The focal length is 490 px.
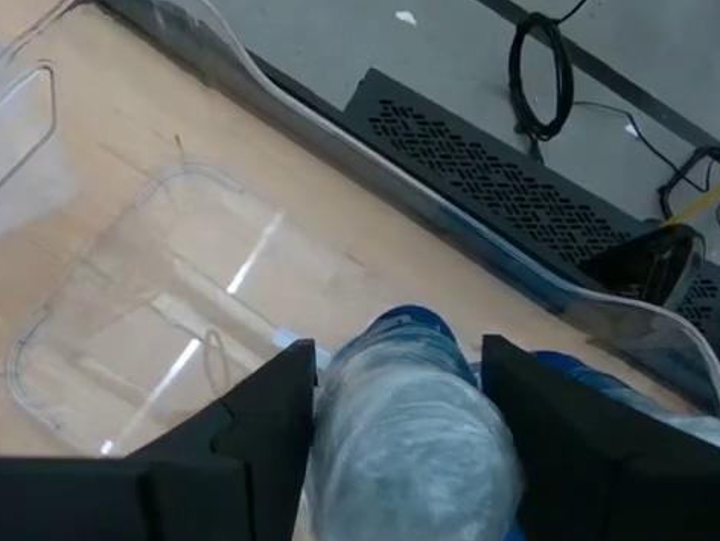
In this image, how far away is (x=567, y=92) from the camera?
3.626 feet

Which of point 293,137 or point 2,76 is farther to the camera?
point 293,137

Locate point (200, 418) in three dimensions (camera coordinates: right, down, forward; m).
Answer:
(-0.022, 0.021, 0.068)

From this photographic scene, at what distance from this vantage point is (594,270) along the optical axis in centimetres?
34.2

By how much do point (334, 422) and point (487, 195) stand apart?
22.36 inches

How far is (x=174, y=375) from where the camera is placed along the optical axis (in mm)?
231

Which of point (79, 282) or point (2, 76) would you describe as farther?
point (79, 282)

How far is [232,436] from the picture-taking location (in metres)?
0.062

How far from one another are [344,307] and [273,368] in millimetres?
170

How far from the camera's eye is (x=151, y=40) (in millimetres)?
272

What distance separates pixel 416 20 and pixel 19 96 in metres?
1.409

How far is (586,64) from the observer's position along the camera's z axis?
4.831 feet

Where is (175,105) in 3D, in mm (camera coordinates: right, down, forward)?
(-101, -90, 266)

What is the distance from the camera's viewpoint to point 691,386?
272mm

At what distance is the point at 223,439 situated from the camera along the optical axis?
6.1 centimetres

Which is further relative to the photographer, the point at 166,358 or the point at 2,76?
the point at 166,358

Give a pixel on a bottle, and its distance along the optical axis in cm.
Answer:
(417, 438), 7.1 cm

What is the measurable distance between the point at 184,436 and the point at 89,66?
26.9 centimetres
